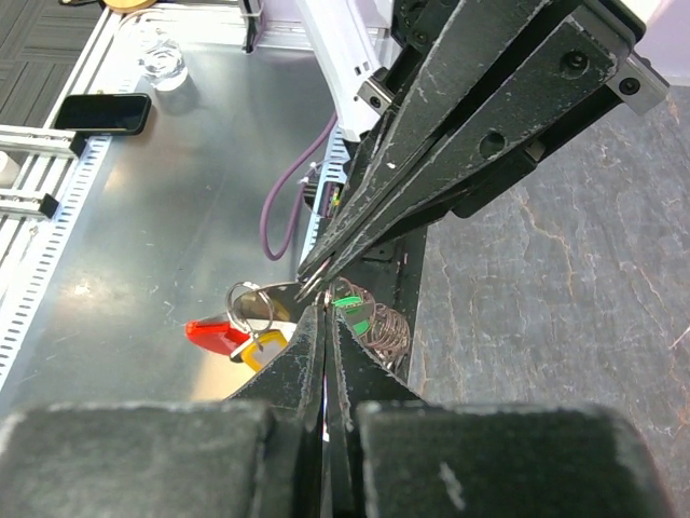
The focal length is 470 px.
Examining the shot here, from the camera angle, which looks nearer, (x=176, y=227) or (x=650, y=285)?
(x=650, y=285)

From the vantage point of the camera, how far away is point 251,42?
76.5cm

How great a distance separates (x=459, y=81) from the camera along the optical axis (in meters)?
0.149

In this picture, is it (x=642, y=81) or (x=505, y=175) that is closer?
(x=642, y=81)

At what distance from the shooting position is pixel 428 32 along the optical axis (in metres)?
0.169

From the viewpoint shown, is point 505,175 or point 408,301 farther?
point 408,301

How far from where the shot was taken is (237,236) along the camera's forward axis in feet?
2.067

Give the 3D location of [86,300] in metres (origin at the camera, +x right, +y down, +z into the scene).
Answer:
(-0.344, 0.055, 0.605)

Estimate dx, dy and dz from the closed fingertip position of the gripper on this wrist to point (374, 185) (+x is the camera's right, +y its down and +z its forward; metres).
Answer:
(0.017, -0.044, 0.014)

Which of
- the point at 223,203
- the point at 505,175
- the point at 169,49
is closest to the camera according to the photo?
the point at 505,175

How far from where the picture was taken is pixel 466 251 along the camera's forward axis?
23.76 inches

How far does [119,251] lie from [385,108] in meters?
0.537

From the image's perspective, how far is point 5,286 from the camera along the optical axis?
2.035 ft

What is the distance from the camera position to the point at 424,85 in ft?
0.504

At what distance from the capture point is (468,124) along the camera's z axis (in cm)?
15.3

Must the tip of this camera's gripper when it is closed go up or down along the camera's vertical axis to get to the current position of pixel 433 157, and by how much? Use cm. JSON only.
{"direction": "up", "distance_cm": 5.2}

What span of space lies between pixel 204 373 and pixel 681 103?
29.78 inches

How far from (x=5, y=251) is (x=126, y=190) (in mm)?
188

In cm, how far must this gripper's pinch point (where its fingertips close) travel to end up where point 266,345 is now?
6.6

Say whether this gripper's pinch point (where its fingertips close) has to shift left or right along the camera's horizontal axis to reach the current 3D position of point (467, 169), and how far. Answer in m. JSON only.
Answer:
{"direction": "right", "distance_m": 0.048}

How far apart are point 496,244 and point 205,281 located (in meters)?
0.382

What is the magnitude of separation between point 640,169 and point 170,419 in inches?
29.17

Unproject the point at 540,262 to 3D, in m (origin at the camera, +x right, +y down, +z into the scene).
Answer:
(0.247, 0.005, 0.592)

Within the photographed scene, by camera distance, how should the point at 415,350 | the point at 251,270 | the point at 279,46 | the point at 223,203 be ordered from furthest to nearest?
the point at 279,46, the point at 223,203, the point at 251,270, the point at 415,350

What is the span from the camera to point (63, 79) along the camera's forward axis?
6.165 feet

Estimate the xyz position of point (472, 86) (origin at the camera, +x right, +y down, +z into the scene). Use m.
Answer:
(0.041, -0.055, 0.149)

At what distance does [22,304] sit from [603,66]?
705 mm
